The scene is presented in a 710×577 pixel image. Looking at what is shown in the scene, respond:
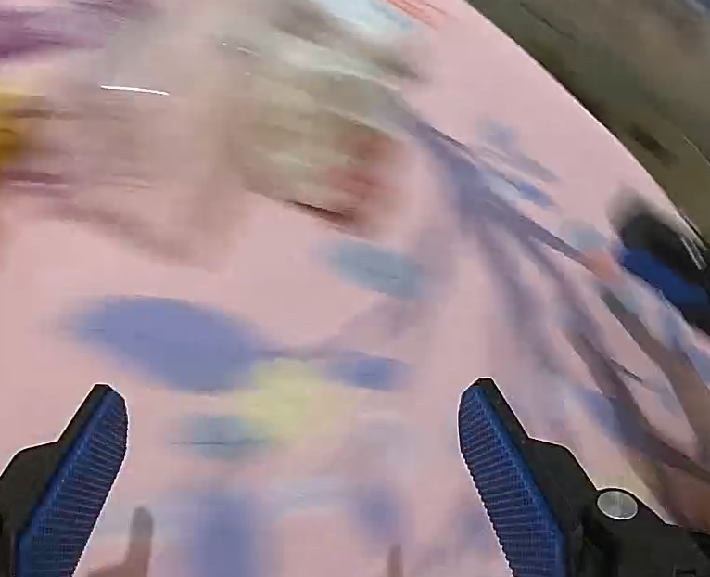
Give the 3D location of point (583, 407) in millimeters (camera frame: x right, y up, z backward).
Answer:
(113, -59, -261)

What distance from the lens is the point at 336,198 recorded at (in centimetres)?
25.2

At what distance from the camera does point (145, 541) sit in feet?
0.492

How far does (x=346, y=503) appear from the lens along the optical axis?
7.31 inches

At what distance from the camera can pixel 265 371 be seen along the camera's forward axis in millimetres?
200

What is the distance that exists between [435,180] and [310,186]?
92mm

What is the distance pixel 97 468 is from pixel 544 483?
0.079 meters

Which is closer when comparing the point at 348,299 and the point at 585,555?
the point at 585,555

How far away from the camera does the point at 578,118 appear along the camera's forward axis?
444 millimetres

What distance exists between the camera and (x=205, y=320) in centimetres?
20.1

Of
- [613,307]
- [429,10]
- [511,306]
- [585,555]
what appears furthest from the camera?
[429,10]

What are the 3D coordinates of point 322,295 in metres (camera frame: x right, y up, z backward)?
(-0.013, -0.003, -0.230)

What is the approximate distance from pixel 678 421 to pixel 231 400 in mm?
258

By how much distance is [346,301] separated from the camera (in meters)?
0.234

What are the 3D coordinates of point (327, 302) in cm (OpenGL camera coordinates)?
(-1.1, -0.6, -22.9)

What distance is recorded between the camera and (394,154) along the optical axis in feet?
1.002

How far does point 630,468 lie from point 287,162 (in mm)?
223

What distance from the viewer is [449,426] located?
0.727ft

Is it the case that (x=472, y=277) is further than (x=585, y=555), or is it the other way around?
(x=472, y=277)

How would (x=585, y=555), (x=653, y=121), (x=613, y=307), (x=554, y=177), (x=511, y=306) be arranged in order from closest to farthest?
1. (x=585, y=555)
2. (x=511, y=306)
3. (x=613, y=307)
4. (x=554, y=177)
5. (x=653, y=121)

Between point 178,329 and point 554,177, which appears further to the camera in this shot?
point 554,177

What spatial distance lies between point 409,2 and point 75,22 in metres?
0.303

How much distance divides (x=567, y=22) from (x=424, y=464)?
62.7 centimetres
